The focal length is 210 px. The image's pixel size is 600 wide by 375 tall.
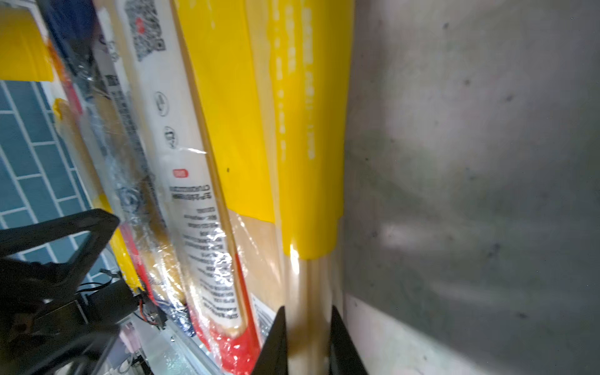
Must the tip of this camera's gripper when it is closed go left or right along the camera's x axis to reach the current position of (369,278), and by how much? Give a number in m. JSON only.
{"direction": "right", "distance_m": 0.030}

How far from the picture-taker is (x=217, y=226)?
117mm

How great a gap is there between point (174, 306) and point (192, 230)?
122 mm

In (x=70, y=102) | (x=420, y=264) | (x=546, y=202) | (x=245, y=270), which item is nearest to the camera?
(x=546, y=202)

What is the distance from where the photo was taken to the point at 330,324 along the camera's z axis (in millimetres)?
78

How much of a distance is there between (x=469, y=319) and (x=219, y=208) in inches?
4.58

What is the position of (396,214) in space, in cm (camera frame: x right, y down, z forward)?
(3.6, 0.8, 8.0)

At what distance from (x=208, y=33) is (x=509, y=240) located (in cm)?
12.1

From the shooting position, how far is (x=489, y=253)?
66 mm

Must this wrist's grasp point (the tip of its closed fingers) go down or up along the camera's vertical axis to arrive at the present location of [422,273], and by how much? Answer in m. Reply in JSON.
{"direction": "up", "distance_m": 0.022}

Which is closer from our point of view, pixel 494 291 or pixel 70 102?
pixel 494 291

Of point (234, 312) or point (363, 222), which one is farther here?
point (234, 312)

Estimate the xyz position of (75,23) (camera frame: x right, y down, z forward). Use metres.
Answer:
(-0.146, -0.102, 0.136)

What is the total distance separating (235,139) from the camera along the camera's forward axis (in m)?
0.090

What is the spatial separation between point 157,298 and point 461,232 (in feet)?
0.865

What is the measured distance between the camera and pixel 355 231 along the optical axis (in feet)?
0.305

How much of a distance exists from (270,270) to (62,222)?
5.70 inches

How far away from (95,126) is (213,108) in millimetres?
140

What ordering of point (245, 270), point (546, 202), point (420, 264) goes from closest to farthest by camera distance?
point (546, 202) → point (420, 264) → point (245, 270)

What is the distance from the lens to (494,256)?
0.065 meters

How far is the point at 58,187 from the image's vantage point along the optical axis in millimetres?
489

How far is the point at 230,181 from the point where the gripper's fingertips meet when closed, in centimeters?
6.6

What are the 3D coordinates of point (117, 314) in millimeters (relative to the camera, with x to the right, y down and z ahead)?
(-287, 176, 326)

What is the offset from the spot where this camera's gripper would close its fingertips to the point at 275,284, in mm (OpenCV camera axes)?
(-13, -9, 8)

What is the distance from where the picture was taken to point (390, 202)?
0.080 meters

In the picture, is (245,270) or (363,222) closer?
(363,222)

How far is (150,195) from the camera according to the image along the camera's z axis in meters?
0.166
